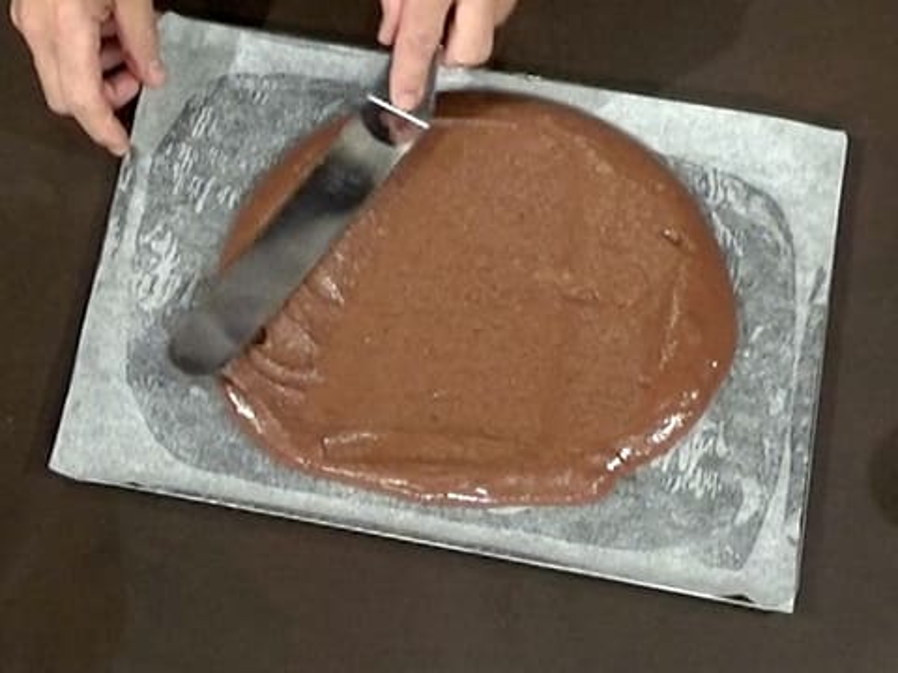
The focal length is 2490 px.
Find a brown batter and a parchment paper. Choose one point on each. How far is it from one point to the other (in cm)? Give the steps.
Brown batter: at (494, 315), depth ≈ 135.4 cm
Parchment paper: at (623, 531), depth ≈ 134.5 cm
Gap in the image plane ≈ 13.6 cm
Depth gap = 135.4 - 134.5 = 0.9 cm
Distance = √(gap in the image plane² + depth gap²) = √(13.6² + 0.9²) = 13.6 cm
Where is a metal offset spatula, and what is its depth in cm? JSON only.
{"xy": [300, 232], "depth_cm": 134.9}
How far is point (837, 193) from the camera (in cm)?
138.2
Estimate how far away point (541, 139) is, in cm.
137.4
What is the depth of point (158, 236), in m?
1.390
